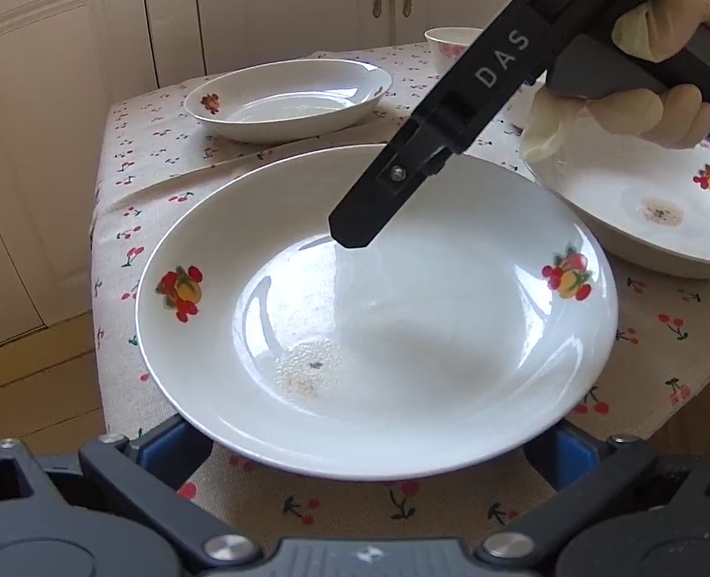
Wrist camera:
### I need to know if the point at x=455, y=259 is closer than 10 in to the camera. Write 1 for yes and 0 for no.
1

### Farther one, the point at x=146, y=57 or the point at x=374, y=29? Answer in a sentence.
Of the point at x=146, y=57 and the point at x=374, y=29, the camera is farther from the point at x=374, y=29.

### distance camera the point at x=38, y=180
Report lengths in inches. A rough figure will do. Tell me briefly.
The point at x=38, y=180 sits 27 in from the camera.

